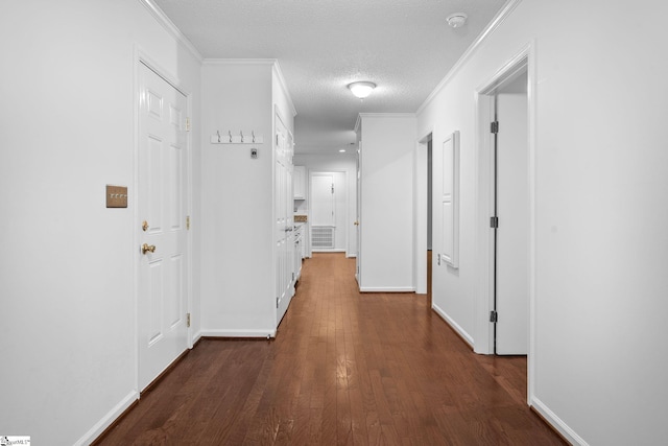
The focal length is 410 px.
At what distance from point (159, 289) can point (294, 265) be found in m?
3.40

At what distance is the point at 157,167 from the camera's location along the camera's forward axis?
9.20ft

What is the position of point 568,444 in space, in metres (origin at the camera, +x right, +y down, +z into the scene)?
(1.15, 1.09, 2.02)

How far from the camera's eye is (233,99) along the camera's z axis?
3.72 metres

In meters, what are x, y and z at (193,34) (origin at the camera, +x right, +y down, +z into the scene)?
(-1.09, -1.46, 3.19)

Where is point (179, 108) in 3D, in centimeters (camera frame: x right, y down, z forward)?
(-121, -90, 320)

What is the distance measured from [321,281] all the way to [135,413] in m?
4.62

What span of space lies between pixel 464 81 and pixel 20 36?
3221mm

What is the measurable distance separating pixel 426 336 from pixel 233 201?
2181 mm

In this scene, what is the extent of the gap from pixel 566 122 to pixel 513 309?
1750 mm

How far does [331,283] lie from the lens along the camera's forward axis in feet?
21.9

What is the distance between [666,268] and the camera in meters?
1.45

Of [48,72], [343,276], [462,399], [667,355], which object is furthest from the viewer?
[343,276]

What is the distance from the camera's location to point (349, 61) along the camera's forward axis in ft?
12.4

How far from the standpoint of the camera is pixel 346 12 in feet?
9.28

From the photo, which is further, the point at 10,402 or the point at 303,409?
the point at 303,409

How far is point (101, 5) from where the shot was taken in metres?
2.10

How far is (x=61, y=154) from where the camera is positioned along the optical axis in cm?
179

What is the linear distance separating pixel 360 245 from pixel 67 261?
4.30 m

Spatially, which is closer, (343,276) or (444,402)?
(444,402)

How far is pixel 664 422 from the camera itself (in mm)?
1455

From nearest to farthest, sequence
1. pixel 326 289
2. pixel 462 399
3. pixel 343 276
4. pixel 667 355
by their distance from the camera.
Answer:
1. pixel 667 355
2. pixel 462 399
3. pixel 326 289
4. pixel 343 276
